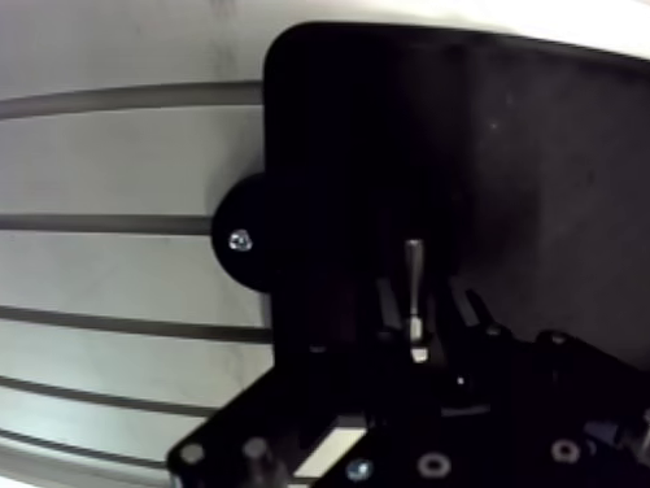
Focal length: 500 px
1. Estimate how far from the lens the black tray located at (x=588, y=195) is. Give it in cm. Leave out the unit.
16.6
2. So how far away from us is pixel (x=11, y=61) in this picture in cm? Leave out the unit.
15.6
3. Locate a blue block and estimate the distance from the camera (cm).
no blue block visible
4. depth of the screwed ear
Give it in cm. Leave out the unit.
17.6
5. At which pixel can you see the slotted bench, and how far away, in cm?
(x=82, y=157), 17.4 cm
